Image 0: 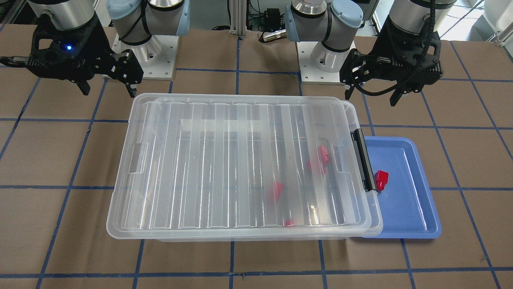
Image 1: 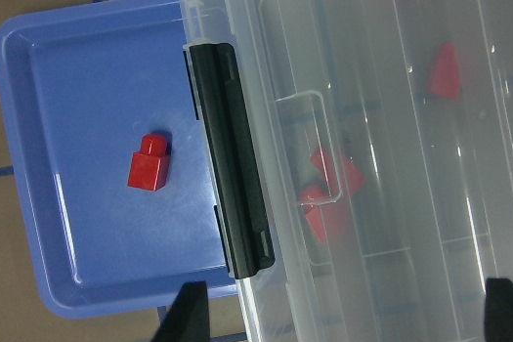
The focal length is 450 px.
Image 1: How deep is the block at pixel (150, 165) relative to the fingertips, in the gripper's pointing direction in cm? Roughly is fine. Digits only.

32

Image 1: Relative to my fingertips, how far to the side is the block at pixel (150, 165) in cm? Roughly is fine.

left by 18

